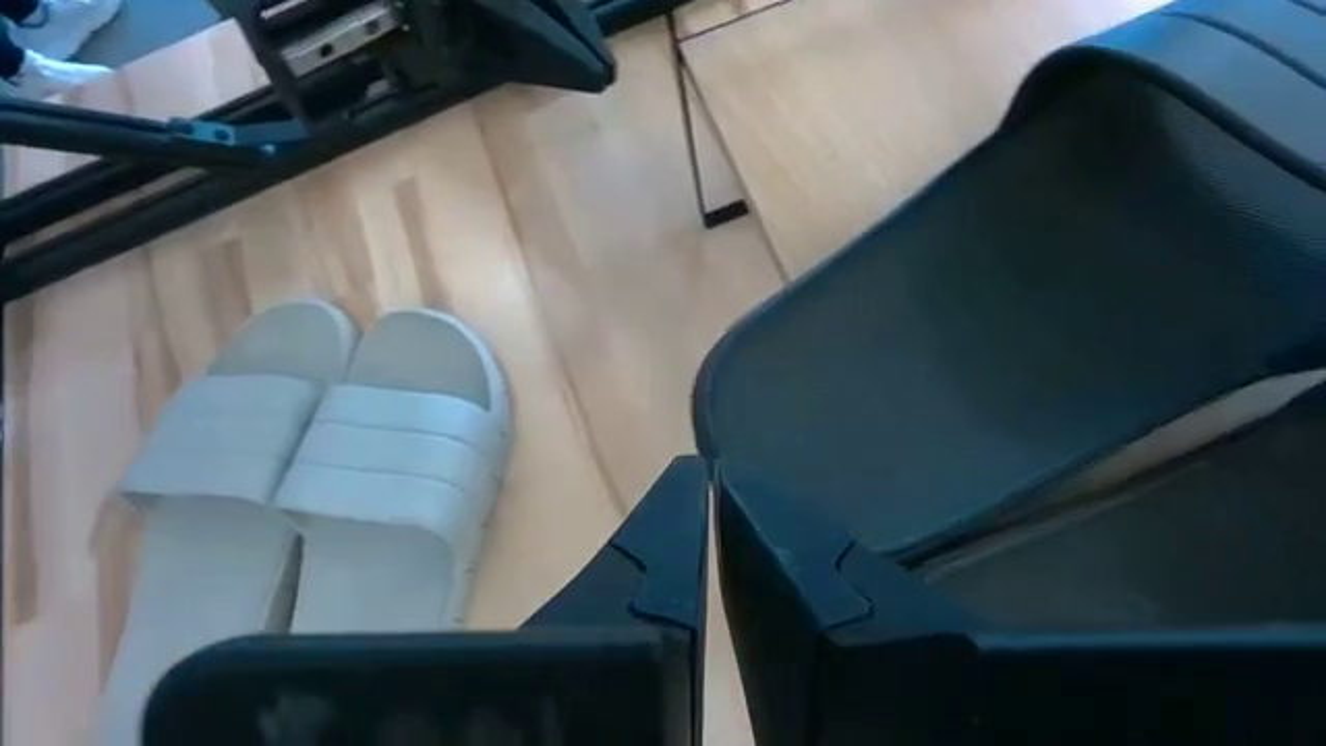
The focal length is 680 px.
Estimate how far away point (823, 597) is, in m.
0.064
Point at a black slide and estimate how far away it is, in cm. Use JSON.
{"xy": [1084, 289], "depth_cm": 19.6}
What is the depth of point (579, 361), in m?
0.400
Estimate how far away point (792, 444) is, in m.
0.191
